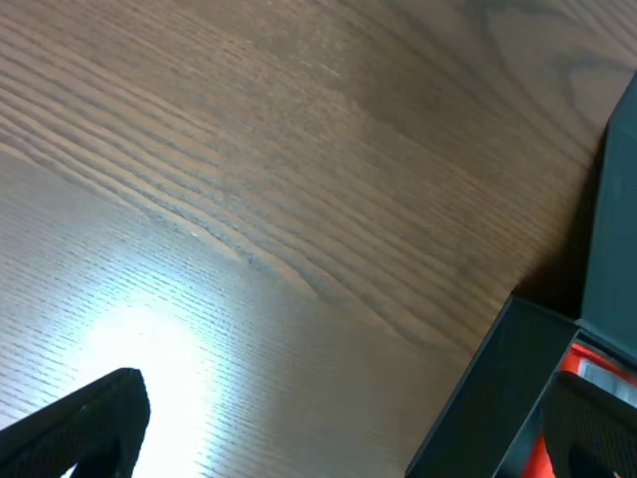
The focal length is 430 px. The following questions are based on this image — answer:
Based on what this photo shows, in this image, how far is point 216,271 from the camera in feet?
1.068

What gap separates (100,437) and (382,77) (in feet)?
0.983

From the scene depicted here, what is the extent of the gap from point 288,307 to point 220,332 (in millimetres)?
54

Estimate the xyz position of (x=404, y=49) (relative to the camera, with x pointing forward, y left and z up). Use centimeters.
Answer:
(31.9, -6.4, 14.2)

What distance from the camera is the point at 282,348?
0.337 meters

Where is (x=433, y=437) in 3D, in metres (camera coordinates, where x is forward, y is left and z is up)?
(0.357, -0.097, -0.168)

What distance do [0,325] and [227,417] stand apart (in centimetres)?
17.5

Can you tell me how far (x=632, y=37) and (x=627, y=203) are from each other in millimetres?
139

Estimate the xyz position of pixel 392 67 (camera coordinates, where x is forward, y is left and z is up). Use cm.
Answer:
(32.0, -5.5, 12.9)

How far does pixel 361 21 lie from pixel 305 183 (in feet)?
0.411

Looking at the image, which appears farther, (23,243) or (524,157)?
(524,157)

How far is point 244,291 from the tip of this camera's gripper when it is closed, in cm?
24.2

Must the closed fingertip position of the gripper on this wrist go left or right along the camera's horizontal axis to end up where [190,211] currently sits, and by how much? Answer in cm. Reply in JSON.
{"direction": "left", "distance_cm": 9.7}

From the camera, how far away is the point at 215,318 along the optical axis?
0.330 m

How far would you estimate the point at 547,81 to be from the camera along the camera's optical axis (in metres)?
0.333

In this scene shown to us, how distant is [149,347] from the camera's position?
328 mm

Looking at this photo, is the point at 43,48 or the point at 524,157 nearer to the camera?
the point at 43,48

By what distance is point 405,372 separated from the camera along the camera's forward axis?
35.0 centimetres

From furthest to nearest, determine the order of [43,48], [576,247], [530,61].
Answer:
1. [576,247]
2. [530,61]
3. [43,48]

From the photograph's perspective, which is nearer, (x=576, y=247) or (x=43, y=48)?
(x=43, y=48)

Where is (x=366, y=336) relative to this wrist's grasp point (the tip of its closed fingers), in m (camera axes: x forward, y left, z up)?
(0.248, -0.035, -0.044)

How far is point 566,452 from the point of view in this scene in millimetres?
83

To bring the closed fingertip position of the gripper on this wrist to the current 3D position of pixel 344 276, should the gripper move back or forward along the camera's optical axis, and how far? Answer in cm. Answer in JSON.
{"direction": "forward", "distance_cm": 24.0}

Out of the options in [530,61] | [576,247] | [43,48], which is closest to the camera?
[43,48]

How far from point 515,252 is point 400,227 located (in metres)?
0.101

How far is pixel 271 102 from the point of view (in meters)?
0.315

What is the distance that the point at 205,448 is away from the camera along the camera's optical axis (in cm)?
34.1
